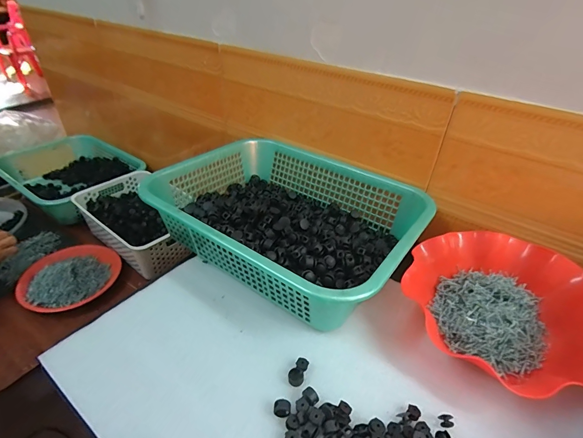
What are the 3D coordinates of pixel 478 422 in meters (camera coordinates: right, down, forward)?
(0.191, 0.207, 0.342)

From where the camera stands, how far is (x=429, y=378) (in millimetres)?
378

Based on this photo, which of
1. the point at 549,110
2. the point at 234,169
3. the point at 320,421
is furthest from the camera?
the point at 234,169

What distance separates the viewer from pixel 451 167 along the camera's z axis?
0.51m

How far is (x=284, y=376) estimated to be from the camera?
369mm

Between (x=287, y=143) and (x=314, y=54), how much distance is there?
0.18 metres

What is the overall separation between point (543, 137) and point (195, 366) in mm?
506

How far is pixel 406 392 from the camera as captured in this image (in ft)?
1.19

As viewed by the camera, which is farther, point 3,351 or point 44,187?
point 44,187

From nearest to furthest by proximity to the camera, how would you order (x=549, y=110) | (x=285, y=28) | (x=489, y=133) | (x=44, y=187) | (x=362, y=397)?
1. (x=362, y=397)
2. (x=549, y=110)
3. (x=489, y=133)
4. (x=285, y=28)
5. (x=44, y=187)

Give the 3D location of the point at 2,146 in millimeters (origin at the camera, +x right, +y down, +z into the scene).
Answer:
(-1062, -267, 1229)

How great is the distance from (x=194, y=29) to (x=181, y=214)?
0.65 meters

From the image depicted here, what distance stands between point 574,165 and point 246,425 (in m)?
0.48

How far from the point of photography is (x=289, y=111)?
2.120 feet

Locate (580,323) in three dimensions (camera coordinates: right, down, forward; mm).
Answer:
(337, 122, 389)

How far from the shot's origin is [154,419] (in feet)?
1.12

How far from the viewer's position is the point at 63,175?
1.11 m

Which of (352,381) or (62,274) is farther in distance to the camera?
(62,274)

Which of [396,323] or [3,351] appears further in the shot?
[3,351]

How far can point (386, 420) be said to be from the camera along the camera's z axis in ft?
1.10

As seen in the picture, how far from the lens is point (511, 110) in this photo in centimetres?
42.9

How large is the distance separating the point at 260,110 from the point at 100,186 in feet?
1.69

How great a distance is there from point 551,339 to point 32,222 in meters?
1.11
